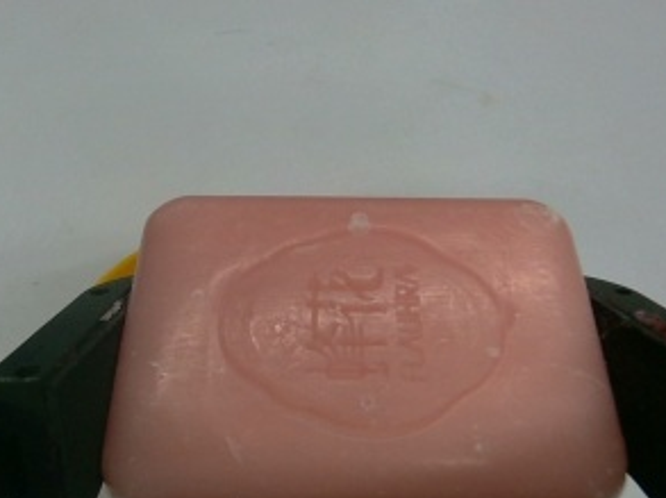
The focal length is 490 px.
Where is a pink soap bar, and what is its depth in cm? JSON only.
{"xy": [362, 369], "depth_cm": 7.3}
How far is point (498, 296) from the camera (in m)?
0.08
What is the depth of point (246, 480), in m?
0.07
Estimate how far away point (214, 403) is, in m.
0.07
